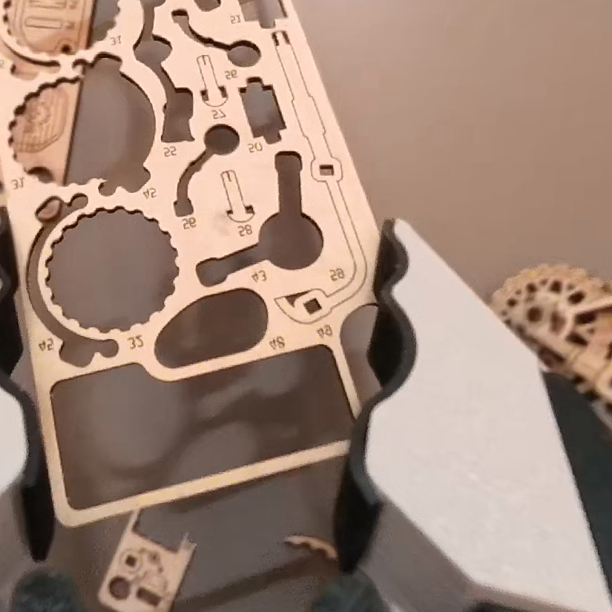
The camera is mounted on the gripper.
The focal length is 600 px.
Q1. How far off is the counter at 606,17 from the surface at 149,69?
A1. approximately 14.4 centimeters

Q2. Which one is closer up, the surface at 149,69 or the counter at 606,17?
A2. the surface at 149,69

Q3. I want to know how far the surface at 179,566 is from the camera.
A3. approximately 18.6 centimeters

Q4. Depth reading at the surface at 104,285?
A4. approximately 18.9 centimeters

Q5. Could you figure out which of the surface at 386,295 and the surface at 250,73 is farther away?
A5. the surface at 250,73

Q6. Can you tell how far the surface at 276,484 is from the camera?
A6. approximately 19.1 centimeters

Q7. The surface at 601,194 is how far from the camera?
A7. approximately 19.9 centimeters

